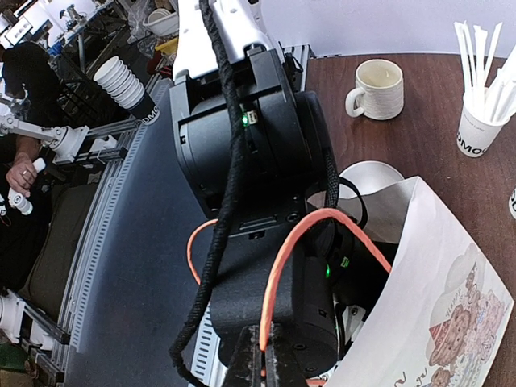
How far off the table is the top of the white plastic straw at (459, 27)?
Approx. 21.8 centimeters.
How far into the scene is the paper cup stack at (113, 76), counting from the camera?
Approx. 59.2 centimeters.
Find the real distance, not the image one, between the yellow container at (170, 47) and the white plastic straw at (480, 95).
Approx. 92.9 centimeters.
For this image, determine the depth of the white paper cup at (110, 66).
Approx. 58.1 centimeters.
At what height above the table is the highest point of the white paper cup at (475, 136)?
Approx. 10.0 centimeters.
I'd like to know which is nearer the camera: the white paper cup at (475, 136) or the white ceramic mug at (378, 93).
The white paper cup.
